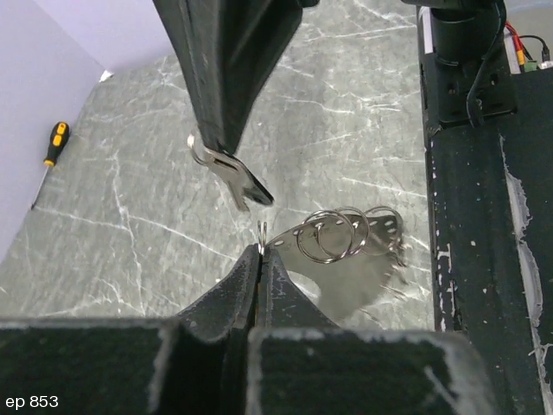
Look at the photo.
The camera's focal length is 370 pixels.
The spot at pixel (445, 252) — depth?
roughly 319 mm
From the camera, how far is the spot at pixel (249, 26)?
roughly 155 mm
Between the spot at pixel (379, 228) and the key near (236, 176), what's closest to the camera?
the key near (236, 176)
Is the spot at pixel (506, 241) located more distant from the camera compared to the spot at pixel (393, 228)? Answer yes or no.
no
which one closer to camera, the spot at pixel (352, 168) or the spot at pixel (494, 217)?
the spot at pixel (494, 217)
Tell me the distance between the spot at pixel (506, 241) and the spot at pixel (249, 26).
roughly 266 mm
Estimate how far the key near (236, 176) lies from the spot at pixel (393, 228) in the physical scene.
roughly 223 mm
